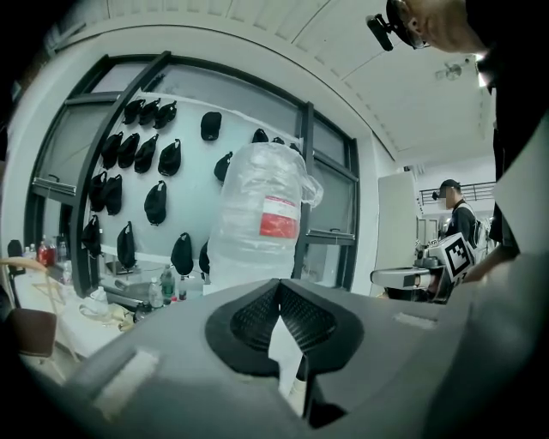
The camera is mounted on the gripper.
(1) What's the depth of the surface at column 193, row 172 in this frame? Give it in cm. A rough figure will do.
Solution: Depth: 77 cm.
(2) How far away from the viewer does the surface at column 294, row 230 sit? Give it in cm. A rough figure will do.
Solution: 37 cm.
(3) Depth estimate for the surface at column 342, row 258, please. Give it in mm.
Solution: 1591 mm, roughly.
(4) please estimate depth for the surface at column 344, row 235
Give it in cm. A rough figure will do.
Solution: Its depth is about 139 cm.
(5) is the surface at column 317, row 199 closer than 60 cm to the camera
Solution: yes
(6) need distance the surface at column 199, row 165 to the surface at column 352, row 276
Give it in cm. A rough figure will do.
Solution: About 198 cm, straight-line.
